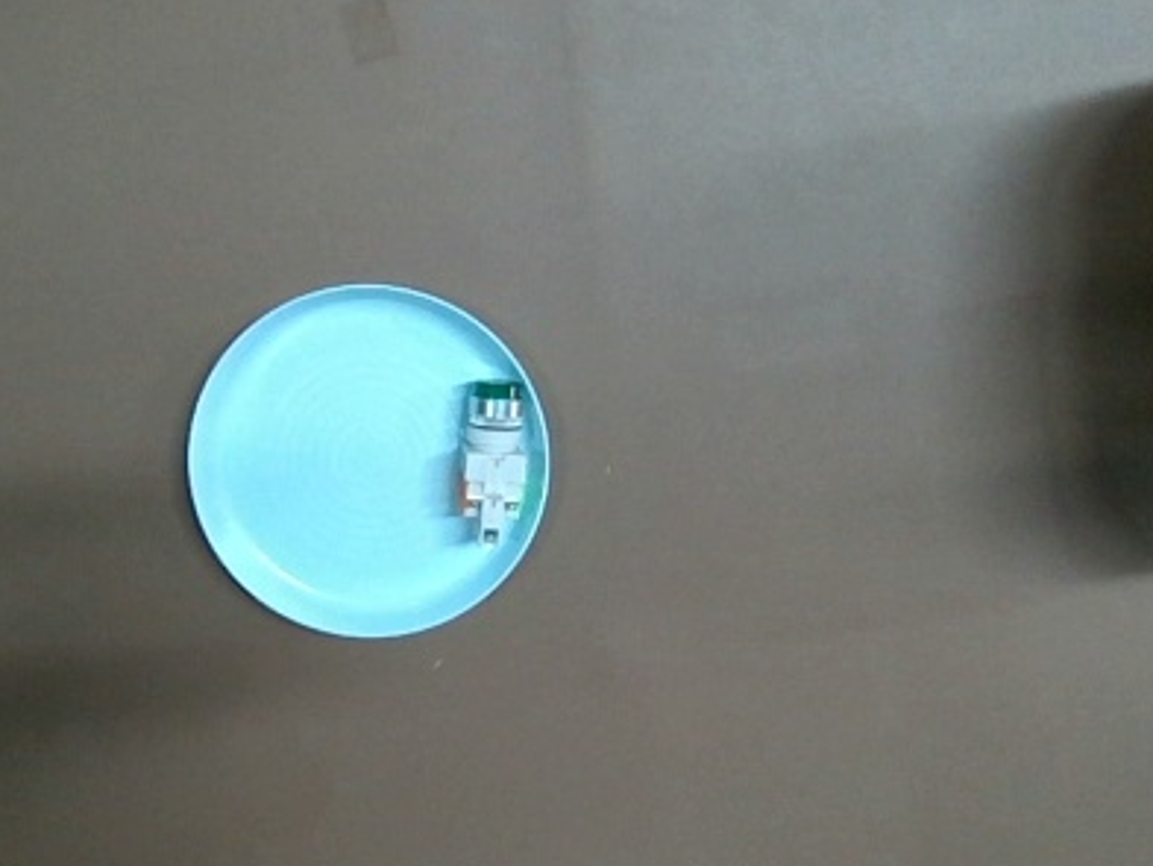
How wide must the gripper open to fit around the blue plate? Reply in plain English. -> roughly 7.3 inches
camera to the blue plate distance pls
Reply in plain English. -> It's about 23.3 inches away.
